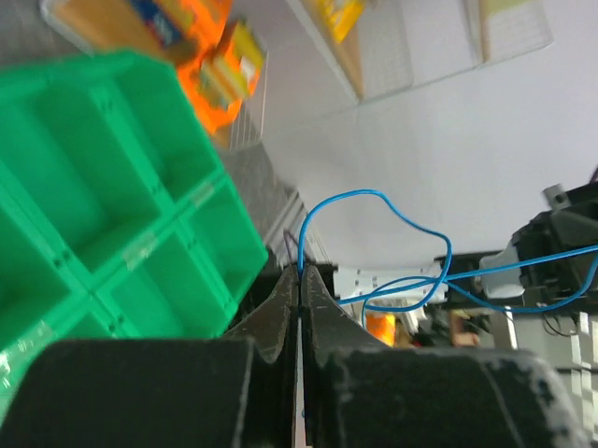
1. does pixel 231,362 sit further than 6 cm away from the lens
no
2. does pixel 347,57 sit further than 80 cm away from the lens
no
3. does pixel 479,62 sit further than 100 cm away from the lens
no
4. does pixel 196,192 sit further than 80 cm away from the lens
no
